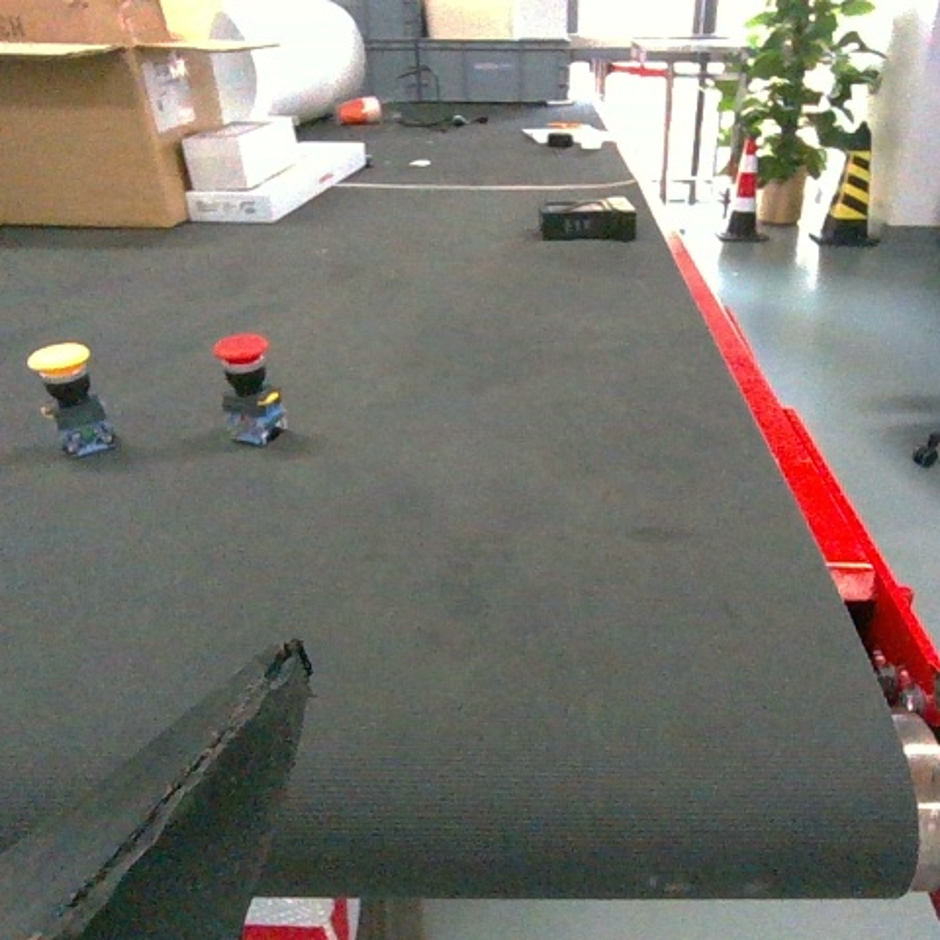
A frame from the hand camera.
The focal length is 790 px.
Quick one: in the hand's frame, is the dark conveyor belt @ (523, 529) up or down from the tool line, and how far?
21.1 centimeters down
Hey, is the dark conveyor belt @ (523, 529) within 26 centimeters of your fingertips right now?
No
